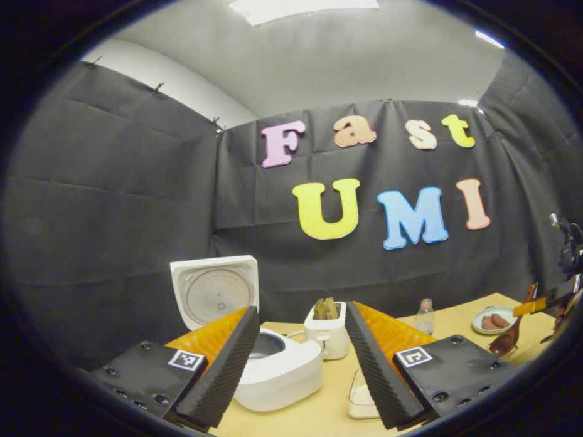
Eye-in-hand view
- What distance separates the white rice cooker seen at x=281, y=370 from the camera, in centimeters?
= 30.1
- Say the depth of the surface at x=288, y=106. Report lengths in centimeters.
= 295.5
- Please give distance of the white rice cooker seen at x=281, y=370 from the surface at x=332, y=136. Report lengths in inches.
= 48.8
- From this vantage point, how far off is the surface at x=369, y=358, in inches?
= 2.9
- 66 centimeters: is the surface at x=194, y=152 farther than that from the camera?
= yes
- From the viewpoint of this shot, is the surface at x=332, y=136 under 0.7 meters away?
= no
